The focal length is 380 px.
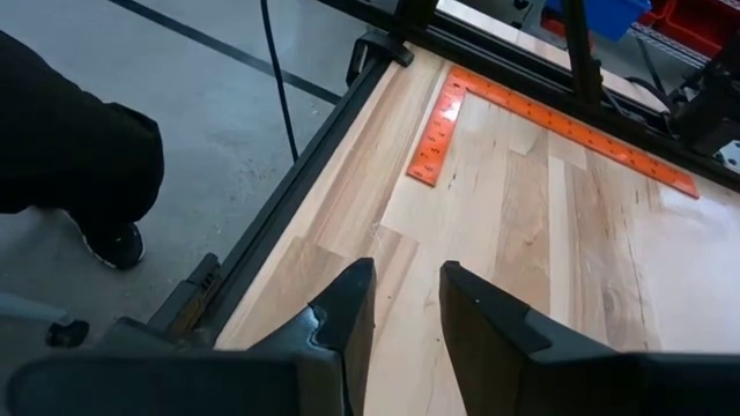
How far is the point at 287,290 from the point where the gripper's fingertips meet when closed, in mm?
119

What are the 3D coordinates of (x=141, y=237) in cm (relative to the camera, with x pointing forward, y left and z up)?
(95.7, 59.5, -7.2)

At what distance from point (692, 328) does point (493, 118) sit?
0.24 m

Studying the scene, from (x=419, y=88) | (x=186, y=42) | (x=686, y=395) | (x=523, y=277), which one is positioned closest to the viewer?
(x=686, y=395)

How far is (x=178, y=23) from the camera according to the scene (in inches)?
60.91

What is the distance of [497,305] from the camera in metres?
0.07

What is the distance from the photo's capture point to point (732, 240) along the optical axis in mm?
370

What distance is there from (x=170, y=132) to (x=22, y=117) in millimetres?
862

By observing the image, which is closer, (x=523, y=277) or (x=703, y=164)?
(x=523, y=277)

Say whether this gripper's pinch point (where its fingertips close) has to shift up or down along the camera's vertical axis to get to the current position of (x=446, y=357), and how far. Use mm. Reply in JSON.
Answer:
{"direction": "down", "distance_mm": 66}

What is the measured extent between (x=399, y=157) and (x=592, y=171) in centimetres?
21.3

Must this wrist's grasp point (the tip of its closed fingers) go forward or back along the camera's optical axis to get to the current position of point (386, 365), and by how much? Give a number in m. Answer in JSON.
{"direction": "forward", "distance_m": 0.091}

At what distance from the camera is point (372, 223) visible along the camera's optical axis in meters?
0.26

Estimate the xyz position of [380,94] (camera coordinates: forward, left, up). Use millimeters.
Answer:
(354, -9, 110)

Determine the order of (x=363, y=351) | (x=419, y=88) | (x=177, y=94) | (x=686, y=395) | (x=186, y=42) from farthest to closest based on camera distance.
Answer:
(x=186, y=42) > (x=177, y=94) > (x=419, y=88) > (x=363, y=351) > (x=686, y=395)

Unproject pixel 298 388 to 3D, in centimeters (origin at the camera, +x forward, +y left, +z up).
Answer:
(3.5, 0.7, -1.7)

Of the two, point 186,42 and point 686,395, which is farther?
point 186,42

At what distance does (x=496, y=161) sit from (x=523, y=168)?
28 millimetres

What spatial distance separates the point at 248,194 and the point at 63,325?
1.763 ft

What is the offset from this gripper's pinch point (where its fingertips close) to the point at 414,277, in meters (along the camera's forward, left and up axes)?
(0.130, -0.017, -0.025)

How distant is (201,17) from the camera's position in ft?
5.31

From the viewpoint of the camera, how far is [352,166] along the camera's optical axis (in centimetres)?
28.5

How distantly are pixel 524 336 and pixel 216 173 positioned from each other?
1.20 m

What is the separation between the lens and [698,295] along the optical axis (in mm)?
307

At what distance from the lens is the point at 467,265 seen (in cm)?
25.8

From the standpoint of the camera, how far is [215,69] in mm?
1436

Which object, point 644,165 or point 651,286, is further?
point 644,165
